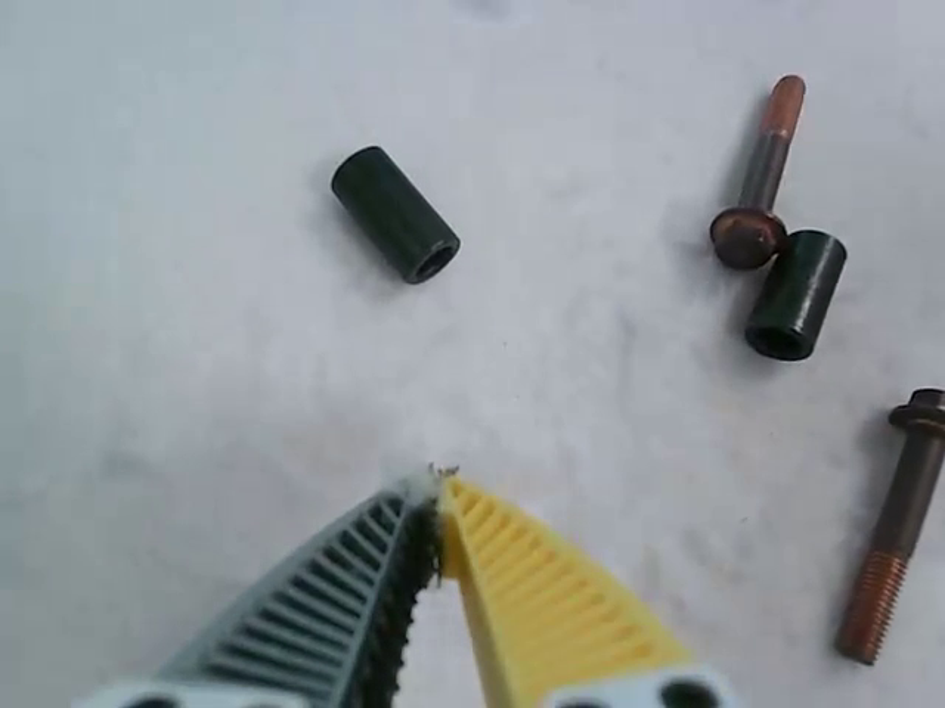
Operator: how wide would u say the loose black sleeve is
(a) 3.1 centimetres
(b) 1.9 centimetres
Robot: (b) 1.9 centimetres
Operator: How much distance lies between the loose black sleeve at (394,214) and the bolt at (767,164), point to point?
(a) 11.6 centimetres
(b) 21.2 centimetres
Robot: (a) 11.6 centimetres
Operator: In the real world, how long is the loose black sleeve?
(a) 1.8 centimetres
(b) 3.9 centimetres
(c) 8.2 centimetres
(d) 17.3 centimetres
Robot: (b) 3.9 centimetres
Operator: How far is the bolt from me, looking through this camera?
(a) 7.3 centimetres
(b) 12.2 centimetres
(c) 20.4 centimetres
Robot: (c) 20.4 centimetres
